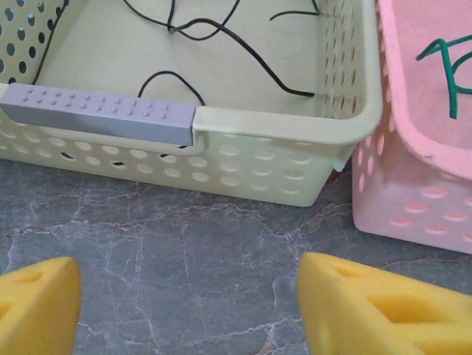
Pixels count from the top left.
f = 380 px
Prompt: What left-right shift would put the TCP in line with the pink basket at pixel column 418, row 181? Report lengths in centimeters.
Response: 8.3 cm right

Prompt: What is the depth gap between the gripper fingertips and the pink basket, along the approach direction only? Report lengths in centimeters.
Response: 4.3 cm

